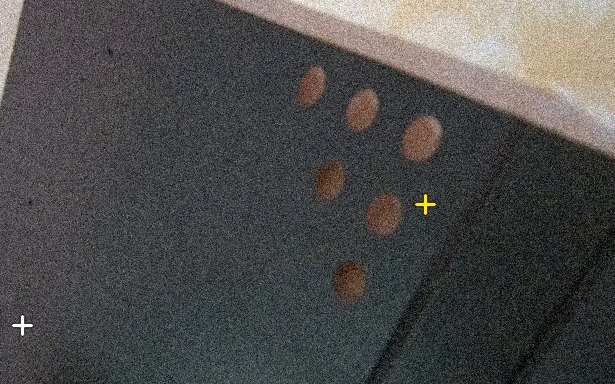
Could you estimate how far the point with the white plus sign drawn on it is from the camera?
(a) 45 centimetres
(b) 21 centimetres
(b) 21 centimetres
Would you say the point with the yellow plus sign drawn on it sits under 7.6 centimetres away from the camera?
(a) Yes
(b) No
(b) No
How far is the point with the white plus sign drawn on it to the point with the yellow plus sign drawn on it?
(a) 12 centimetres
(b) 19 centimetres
(b) 19 centimetres
